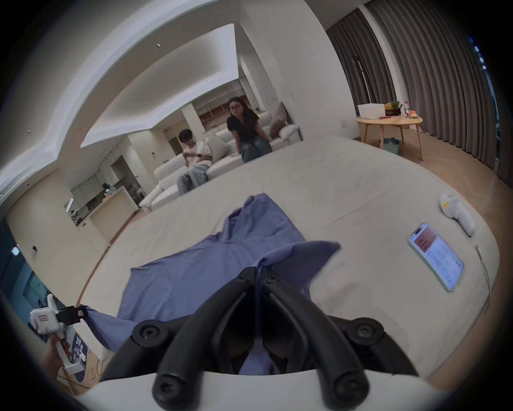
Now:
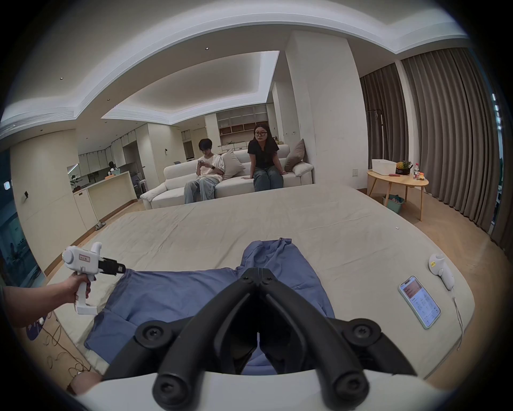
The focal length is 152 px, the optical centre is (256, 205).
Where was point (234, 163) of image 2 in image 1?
[219, 144]
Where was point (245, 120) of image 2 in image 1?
[222, 100]
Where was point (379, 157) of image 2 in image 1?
[365, 103]
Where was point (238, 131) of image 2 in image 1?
[219, 112]
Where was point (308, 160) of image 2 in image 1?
[292, 122]
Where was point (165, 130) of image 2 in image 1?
[146, 135]
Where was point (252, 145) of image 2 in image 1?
[231, 121]
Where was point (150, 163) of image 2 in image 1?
[141, 170]
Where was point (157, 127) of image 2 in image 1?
[138, 135]
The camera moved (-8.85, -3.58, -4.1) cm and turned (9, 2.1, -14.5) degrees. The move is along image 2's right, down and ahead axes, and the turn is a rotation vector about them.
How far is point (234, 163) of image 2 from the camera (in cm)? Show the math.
In image 1: (219, 144)
Lens distortion: small
Corrected for the turn = (219, 144) rotated by (-9, -2.1, 14.5) degrees = (228, 162)
Parallax in x = 228 − 234 = -6 px, too small to triangulate
Depth by eye ≈ 227.5 cm
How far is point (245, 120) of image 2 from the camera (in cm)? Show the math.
In image 1: (222, 100)
Lens distortion: too large to triangulate
Depth by eye ≈ 493.7 cm
